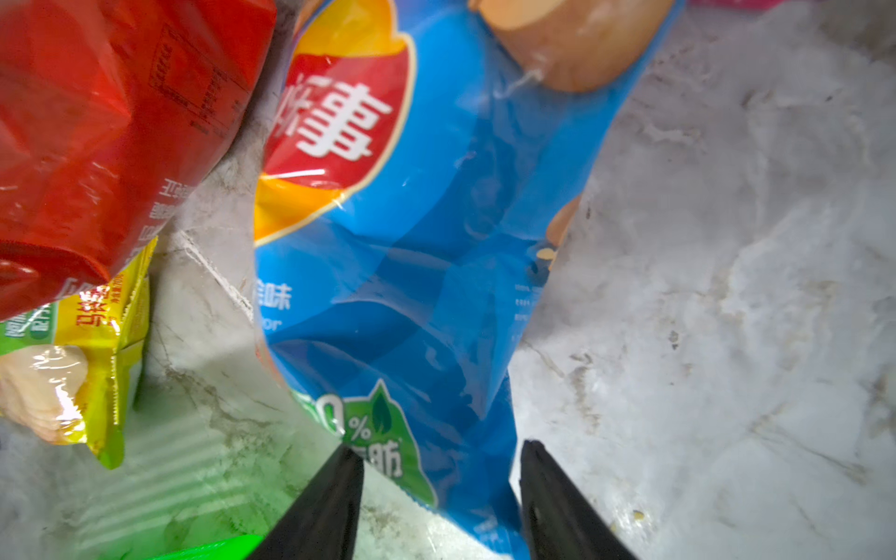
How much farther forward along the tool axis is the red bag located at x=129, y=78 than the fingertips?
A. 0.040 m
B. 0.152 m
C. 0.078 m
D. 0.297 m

C. 0.078 m

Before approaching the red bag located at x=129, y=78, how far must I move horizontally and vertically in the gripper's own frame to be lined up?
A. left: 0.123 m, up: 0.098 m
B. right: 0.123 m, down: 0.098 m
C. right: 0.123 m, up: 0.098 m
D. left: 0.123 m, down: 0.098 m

A. left: 0.123 m, up: 0.098 m

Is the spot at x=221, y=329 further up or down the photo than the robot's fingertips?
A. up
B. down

A. up

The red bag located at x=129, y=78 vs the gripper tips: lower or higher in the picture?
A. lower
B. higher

B. higher

